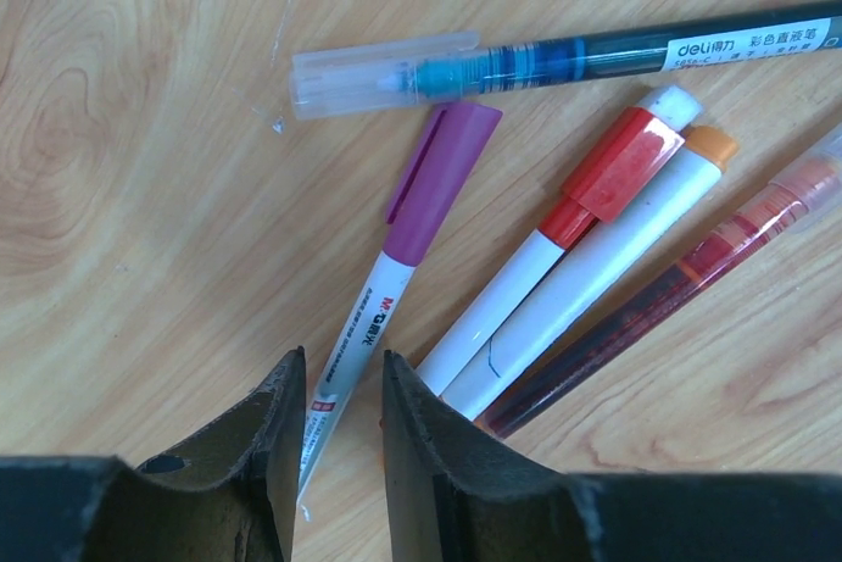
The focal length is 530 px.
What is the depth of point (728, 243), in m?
0.12
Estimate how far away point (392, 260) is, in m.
0.14
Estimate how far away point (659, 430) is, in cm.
15.0
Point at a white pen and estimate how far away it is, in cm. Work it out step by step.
Location: (611, 249)
Edges: (571, 252), (607, 289)
Size in pixels = sqrt((607 - 571)^2 + (289 - 252)^2) = 52 px
Real size ≈ 1.2 cm
Distance = focal length * real size / size in pixels = 530 * 1.2 / 52 = 12.2 cm
